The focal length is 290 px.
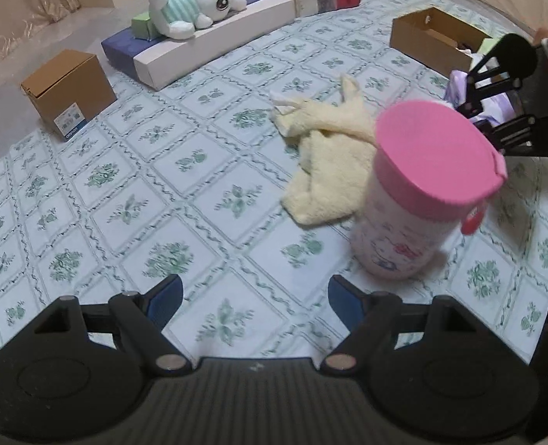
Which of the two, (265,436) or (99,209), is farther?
(99,209)

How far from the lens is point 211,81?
1.351 feet

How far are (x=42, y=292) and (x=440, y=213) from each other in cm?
37.5

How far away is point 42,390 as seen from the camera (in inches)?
1.57

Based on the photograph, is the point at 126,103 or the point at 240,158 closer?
the point at 240,158

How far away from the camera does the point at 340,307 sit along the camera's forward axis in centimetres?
12.6

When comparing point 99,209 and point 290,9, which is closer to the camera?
point 99,209

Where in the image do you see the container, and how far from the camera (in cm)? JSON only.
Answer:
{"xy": [420, 192], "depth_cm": 14.3}

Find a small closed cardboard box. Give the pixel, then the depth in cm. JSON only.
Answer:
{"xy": [68, 92], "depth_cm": 33.1}

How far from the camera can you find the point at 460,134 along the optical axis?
159mm

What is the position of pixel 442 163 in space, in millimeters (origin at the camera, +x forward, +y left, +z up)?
(148, -100, 33)

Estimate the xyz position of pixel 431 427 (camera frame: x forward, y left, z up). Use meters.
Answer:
(0.037, -0.030, -0.038)

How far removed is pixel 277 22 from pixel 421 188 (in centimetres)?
52.2

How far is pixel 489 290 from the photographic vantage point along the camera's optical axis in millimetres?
229

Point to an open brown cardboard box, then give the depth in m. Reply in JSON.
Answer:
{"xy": [420, 39], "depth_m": 0.388}

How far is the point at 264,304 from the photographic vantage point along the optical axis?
239mm

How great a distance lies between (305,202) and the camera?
27.1 centimetres

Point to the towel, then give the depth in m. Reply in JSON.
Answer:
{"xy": [326, 165], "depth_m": 0.276}

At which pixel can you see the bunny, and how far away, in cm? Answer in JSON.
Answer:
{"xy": [190, 2], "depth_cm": 36.3}

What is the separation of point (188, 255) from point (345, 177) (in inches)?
6.61

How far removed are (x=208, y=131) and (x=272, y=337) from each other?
0.260 meters

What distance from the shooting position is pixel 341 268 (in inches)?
9.97
